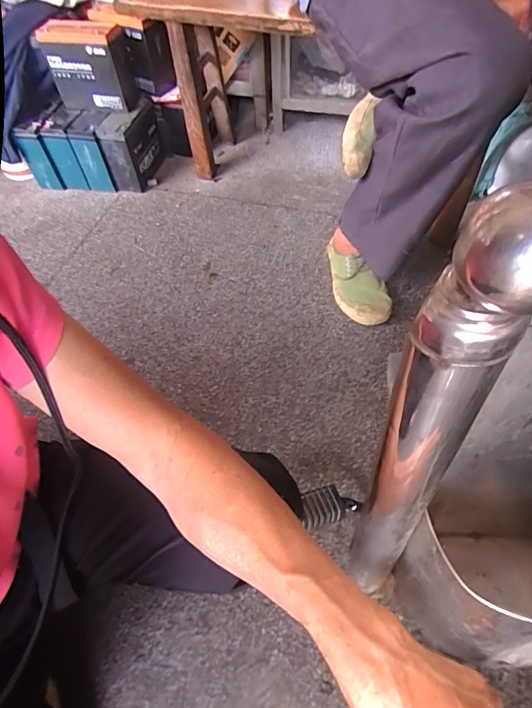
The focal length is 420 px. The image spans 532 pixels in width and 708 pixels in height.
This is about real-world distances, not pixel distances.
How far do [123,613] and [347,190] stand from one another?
1080mm

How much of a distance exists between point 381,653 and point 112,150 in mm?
1209

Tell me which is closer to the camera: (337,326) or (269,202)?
(337,326)

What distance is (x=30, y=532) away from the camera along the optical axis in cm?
41.7

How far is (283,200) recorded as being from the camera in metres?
1.149

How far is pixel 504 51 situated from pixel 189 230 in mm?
783

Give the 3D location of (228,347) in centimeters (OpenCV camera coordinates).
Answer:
(-7.7, -1.3, 85.7)

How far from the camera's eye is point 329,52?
111.2cm

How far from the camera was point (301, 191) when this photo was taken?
1155 mm

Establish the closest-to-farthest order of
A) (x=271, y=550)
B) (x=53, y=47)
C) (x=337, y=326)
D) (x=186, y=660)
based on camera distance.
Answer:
(x=271, y=550), (x=186, y=660), (x=337, y=326), (x=53, y=47)

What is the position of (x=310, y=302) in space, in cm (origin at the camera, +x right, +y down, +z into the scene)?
(9.7, -11.4, 91.4)

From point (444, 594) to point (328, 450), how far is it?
0.466 metres

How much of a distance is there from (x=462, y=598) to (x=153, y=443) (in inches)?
8.72

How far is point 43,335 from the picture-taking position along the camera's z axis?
0.828ft

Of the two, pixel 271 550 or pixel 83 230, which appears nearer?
pixel 271 550

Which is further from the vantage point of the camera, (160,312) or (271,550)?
(160,312)

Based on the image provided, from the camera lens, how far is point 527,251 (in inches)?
4.08

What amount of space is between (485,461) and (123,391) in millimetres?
249

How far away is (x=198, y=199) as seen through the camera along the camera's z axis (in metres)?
1.160

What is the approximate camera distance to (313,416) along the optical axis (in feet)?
2.492

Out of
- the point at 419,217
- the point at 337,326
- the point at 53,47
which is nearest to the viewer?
the point at 419,217

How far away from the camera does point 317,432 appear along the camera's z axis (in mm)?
741

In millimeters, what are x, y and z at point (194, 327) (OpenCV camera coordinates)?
(-154, -57, 894)
